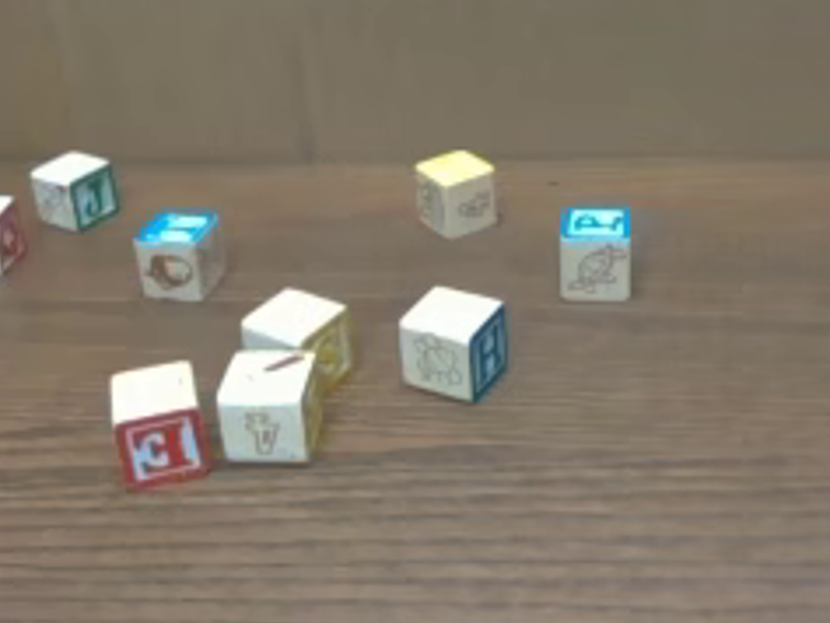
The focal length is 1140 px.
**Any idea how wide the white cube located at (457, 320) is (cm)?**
4.0

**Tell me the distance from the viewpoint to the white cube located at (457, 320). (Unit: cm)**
43.2

